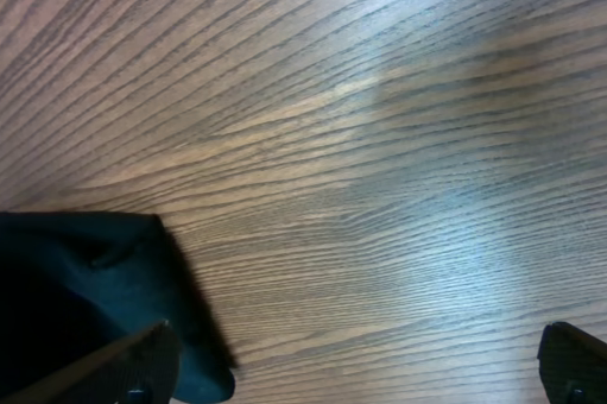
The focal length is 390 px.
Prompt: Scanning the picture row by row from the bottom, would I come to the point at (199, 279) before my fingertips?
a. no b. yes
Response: a

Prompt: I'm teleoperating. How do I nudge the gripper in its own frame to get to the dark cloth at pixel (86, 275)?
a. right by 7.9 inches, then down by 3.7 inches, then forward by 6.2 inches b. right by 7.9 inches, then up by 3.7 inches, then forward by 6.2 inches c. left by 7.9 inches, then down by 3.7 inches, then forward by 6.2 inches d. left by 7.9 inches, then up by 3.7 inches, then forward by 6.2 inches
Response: c

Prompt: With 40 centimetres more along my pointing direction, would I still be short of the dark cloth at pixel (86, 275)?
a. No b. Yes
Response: a

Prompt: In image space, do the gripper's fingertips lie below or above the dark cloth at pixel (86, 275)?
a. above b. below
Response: b

